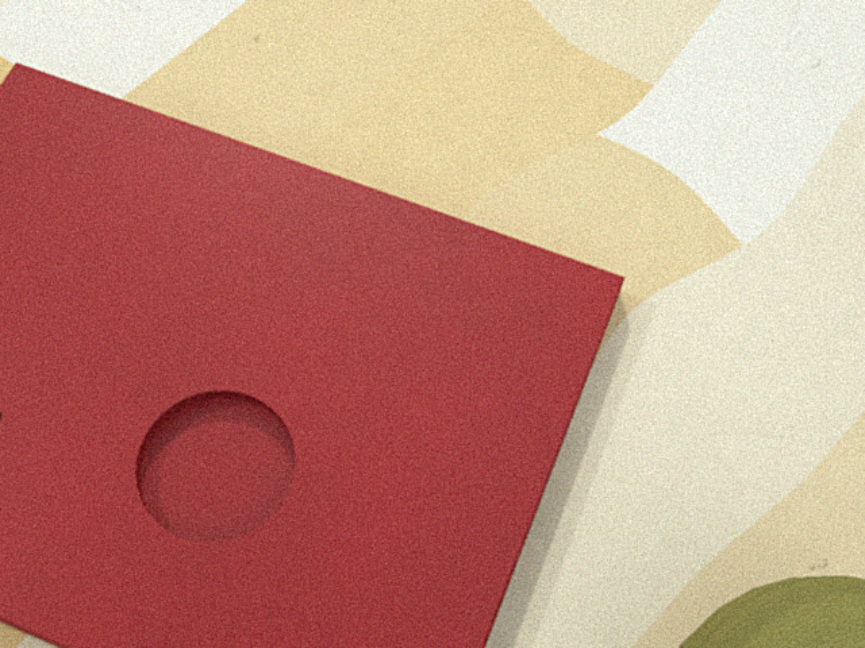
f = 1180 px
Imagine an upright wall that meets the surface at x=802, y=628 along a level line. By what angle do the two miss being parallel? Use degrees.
47

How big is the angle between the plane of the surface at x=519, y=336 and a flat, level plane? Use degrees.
0

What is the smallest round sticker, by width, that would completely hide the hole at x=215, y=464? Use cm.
3

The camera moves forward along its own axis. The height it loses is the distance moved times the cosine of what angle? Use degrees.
25

